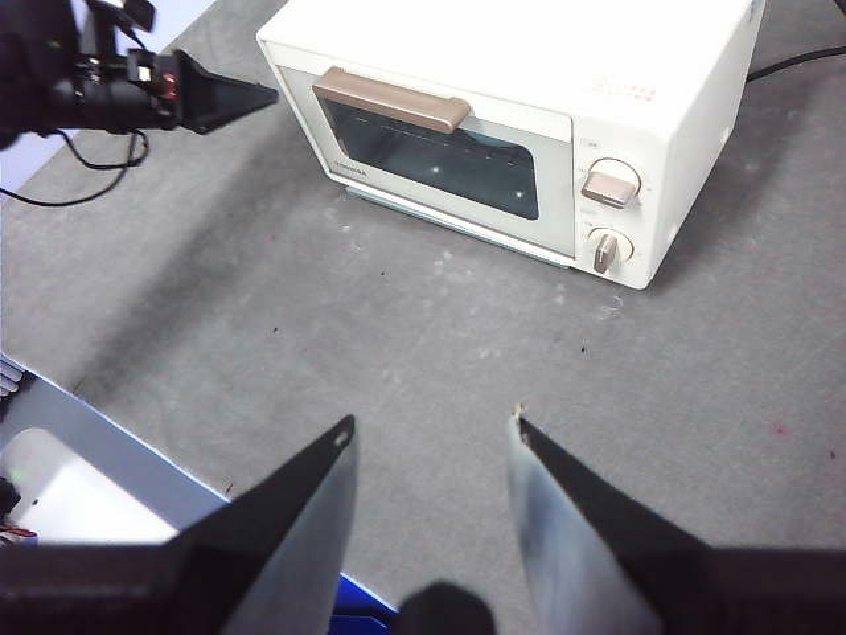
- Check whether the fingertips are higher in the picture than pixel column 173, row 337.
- No.
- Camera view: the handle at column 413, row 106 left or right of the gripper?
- The handle at column 413, row 106? left.
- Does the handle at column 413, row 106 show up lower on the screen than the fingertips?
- No.
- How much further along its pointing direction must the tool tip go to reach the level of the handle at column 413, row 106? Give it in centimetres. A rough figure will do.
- Approx. 35 centimetres.
